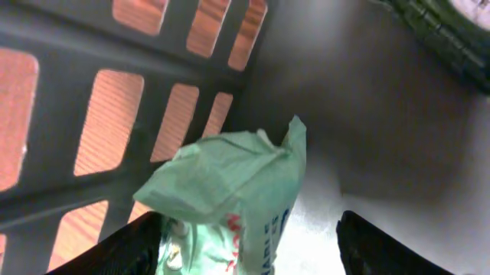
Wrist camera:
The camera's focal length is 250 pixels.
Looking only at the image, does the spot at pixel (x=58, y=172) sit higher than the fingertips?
Yes.
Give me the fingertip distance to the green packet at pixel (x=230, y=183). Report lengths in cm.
Looks like 2.7 cm.
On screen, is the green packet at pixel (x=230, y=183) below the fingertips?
No.
